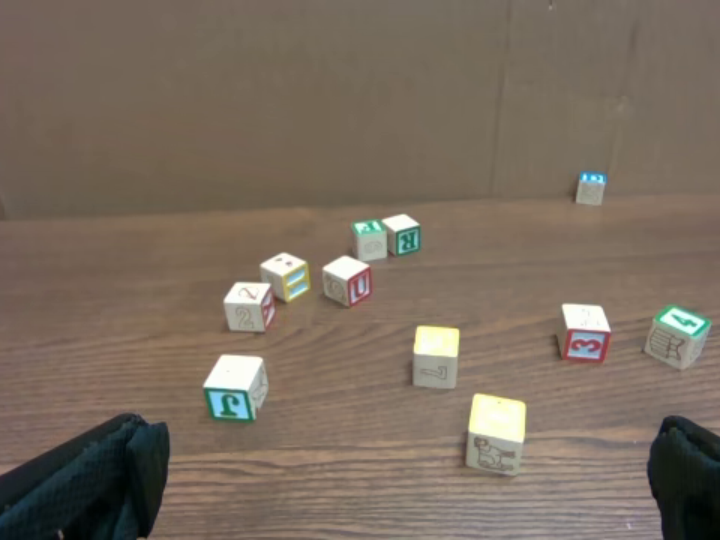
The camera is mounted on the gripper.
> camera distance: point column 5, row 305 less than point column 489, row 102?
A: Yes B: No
A
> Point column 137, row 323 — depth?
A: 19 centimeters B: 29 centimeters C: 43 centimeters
C
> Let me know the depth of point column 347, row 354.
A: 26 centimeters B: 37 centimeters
B
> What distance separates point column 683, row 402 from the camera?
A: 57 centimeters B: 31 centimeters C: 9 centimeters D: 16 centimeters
B
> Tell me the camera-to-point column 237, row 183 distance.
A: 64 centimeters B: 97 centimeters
A
